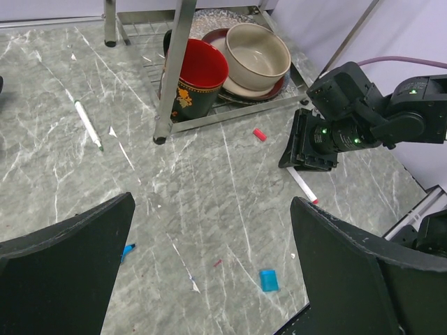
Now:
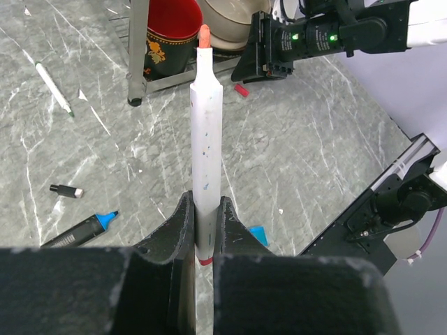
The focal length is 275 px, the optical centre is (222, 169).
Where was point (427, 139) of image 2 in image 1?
[442, 192]
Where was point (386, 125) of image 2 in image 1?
[400, 175]
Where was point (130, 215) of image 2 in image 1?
[146, 249]
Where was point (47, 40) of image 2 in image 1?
[87, 81]
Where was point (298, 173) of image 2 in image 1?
hidden
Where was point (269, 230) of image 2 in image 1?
[281, 274]
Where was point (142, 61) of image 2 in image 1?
[171, 105]
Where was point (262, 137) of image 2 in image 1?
[278, 181]
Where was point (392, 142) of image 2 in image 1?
[407, 193]
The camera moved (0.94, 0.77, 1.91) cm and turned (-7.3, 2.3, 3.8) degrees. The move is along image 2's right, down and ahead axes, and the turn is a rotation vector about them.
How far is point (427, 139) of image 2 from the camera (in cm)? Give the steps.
In image 1: (442, 192)
Lens distortion: small
With the camera's turn undone = (442, 192) rotated by (7.3, -2.3, -3.8) degrees = (424, 143)
Disparity in y = 143 - 139 = 4 px, too small to triangulate
Depth by eye ≈ 68.3 cm
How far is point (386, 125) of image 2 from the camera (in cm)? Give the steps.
In image 1: (400, 175)
Lens distortion: small
With the camera's turn undone = (400, 175) rotated by (7.3, -2.3, -3.8) degrees = (385, 129)
Disparity in y = 129 - 125 = 4 px, too small to triangulate
Depth by eye ≈ 65.8 cm
